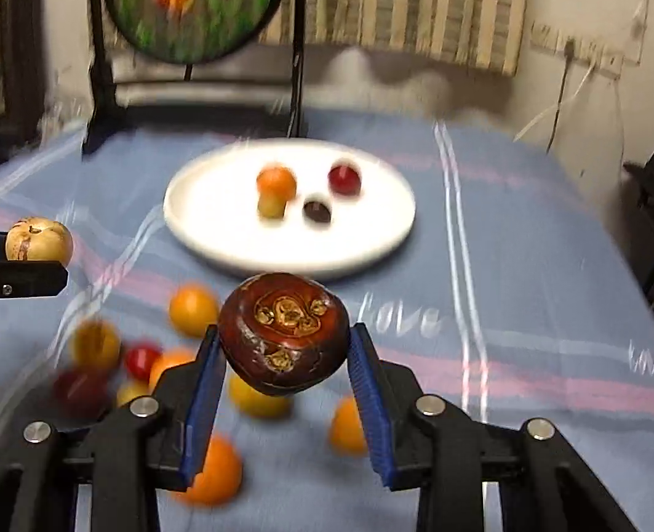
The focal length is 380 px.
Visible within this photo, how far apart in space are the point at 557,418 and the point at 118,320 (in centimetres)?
33.3

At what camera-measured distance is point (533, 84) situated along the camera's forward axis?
36.38 inches

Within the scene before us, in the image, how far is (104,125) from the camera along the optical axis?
52.8 cm

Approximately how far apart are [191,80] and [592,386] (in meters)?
0.608

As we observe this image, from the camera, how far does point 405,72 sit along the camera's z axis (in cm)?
101.3

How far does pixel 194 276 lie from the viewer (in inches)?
12.35

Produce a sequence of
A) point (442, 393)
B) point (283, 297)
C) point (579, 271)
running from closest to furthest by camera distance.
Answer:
point (283, 297)
point (442, 393)
point (579, 271)

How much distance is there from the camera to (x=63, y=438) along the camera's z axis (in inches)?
2.50

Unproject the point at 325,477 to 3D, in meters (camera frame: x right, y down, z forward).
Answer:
(0.002, 0.121, 0.193)

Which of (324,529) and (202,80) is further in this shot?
(202,80)

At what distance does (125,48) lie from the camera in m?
1.089

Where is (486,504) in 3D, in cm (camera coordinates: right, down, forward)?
(9.6, 14.0, 17.6)

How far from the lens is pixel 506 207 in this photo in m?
0.419

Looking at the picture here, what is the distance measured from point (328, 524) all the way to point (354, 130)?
547 millimetres

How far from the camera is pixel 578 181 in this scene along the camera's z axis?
1047 millimetres

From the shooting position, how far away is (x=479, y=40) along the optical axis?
0.819 meters

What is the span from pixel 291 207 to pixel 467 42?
2.494 ft

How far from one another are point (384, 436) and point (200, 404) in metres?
0.043

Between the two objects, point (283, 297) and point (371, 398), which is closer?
point (371, 398)

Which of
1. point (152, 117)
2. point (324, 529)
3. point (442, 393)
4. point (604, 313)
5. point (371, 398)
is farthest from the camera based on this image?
point (152, 117)

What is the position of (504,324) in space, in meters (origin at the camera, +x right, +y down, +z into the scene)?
(0.146, 0.049, 0.284)

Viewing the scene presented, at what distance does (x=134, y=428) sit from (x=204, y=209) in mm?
345

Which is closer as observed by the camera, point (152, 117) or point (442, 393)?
point (442, 393)
